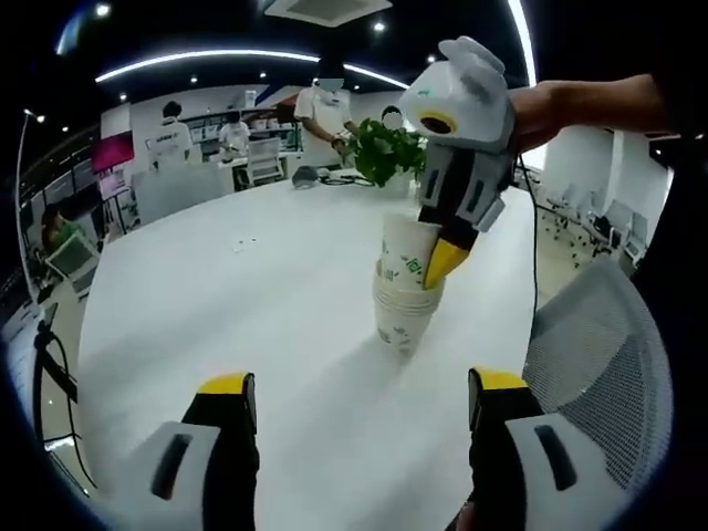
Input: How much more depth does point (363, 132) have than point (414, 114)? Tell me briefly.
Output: Point (363, 132) is farther by 0.622 meters.
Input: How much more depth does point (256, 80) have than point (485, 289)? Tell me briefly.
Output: Point (256, 80) is farther by 3.332 meters.
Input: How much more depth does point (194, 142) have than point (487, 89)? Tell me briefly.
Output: Point (194, 142) is farther by 3.128 meters.
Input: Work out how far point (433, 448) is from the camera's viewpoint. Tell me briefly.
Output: 0.170 meters.
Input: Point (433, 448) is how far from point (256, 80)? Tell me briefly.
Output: Around 6.191 meters, point to point.
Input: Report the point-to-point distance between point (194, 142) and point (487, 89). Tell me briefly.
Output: About 5.093 meters.
